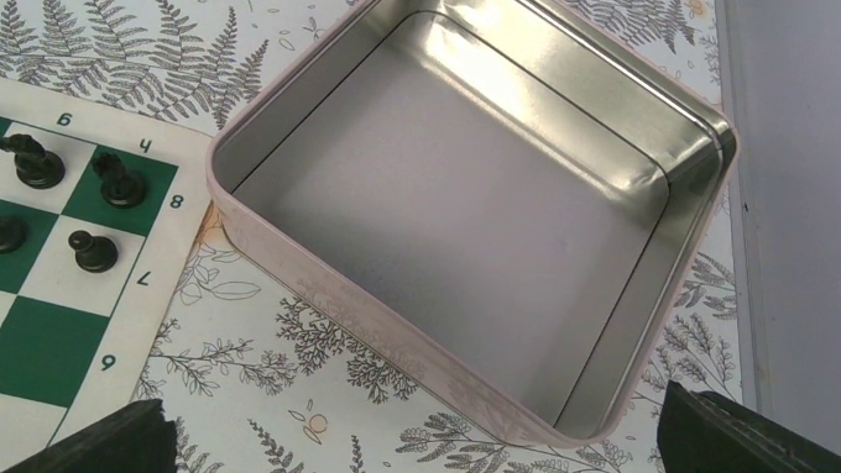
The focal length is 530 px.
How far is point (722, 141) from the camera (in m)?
0.26
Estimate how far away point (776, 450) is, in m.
0.07
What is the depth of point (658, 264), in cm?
25.3
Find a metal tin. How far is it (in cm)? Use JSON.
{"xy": [468, 172], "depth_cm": 28.0}
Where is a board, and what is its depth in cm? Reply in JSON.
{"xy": [24, 332], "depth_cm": 20.9}
